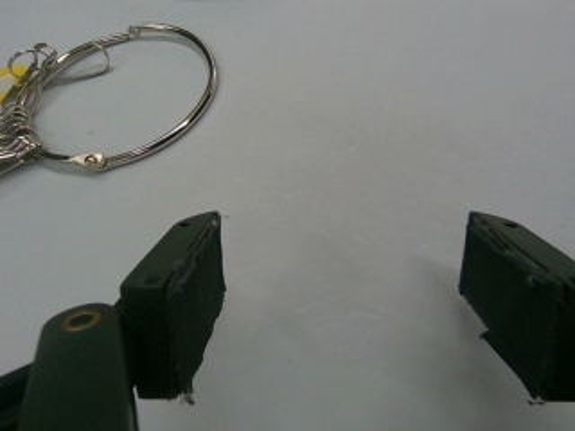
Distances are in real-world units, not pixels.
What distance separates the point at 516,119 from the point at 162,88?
146mm

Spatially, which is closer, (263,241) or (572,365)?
(572,365)

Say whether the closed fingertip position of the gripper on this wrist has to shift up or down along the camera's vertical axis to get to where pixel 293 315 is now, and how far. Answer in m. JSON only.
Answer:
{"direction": "down", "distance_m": 0.023}

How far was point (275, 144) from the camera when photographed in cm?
15.0

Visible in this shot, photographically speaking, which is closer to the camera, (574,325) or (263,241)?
(574,325)

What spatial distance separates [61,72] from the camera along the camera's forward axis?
0.638ft

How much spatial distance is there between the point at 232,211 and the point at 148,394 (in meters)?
0.077

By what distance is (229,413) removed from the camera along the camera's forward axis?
106mm

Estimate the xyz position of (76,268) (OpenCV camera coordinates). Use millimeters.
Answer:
(-72, 18, 137)

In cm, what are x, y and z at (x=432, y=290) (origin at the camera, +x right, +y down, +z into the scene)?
(4.3, 2.2, 11.3)

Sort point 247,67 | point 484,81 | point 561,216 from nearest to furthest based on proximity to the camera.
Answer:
1. point 561,216
2. point 484,81
3. point 247,67

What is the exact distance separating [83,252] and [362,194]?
3.89 inches

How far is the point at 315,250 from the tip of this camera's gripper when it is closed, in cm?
1.6

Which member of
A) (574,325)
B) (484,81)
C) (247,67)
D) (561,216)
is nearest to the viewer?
(574,325)

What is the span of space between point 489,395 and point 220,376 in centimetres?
7.2

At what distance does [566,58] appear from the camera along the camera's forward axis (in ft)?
0.487

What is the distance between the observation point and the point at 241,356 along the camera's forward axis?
113mm

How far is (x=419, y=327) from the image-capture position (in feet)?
0.356

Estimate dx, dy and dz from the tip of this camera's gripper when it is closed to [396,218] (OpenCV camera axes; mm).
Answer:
(21, -6, 15)

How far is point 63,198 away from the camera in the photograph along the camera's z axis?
6.05 inches

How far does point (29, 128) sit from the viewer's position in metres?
0.169

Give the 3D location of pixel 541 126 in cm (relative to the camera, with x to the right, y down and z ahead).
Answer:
(9.1, -3.2, 13.5)

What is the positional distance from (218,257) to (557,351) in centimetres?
7.0

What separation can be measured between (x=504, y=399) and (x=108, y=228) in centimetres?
13.5

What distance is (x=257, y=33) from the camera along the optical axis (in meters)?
0.186

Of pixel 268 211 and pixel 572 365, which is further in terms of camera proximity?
pixel 268 211

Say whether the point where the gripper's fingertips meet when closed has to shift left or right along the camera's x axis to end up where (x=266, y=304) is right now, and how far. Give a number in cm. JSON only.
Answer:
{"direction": "left", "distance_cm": 2.1}
